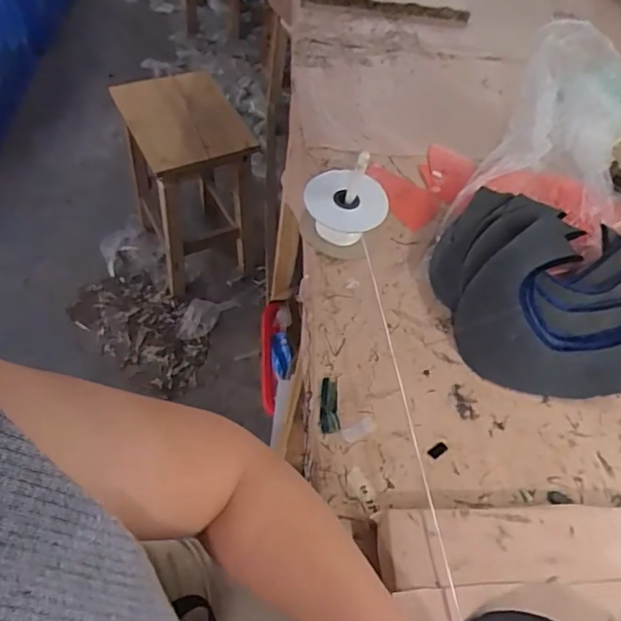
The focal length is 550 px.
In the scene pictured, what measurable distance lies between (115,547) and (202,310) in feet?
3.698

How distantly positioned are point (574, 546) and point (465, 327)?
0.219m

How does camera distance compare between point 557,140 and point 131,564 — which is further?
point 557,140

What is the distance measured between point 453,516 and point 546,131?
498 millimetres

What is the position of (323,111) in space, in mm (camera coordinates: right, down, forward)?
(17, -269, 739)

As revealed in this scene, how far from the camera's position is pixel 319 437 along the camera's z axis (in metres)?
0.494

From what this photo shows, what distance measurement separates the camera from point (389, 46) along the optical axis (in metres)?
0.876

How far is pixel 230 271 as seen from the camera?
57.30 inches

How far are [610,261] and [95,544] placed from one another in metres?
0.558

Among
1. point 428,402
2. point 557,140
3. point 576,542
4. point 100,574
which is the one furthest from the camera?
point 557,140

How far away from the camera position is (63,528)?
0.828 feet

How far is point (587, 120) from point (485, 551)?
517 millimetres

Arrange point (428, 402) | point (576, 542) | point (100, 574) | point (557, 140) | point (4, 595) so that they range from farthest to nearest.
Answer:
point (557, 140) → point (428, 402) → point (576, 542) → point (100, 574) → point (4, 595)

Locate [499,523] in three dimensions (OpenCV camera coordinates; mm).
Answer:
(153, 173, 443)

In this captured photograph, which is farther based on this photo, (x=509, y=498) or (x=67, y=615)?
(x=509, y=498)

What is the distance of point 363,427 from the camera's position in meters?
0.501

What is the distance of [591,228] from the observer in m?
0.656

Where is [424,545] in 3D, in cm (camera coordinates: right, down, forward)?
(9.0, 18.4, 42.8)

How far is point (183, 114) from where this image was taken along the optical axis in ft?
3.795

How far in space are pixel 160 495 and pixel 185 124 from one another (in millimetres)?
971

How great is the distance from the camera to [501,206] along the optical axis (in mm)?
632

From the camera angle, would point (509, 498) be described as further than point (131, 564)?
Yes

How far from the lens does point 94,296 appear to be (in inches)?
55.48
